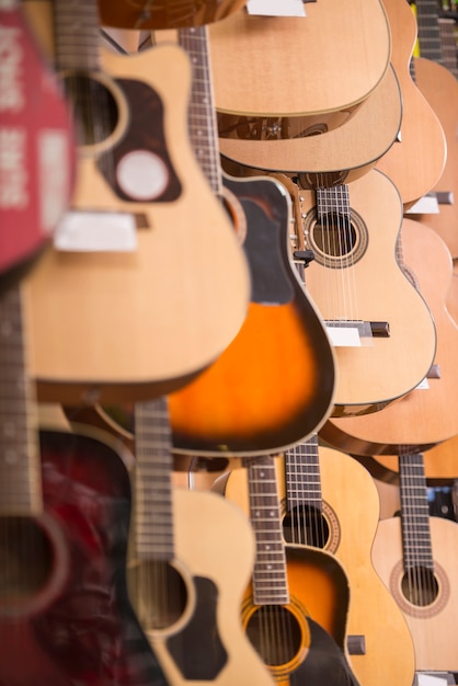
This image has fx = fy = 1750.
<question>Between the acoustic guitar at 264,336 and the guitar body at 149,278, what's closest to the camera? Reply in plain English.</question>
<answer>The nearer one is the guitar body.</answer>
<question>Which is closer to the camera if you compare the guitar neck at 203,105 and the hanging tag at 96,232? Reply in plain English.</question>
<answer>the hanging tag</answer>
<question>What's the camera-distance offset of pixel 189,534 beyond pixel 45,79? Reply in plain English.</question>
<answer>The gap is 0.49 m.</answer>
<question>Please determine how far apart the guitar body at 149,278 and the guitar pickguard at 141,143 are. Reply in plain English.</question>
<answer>Straight line: 0.23 m.</answer>
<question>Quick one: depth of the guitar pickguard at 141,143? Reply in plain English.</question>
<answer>Approximately 2.46 m.</answer>
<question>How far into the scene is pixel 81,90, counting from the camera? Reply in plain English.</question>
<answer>2.47 m.</answer>
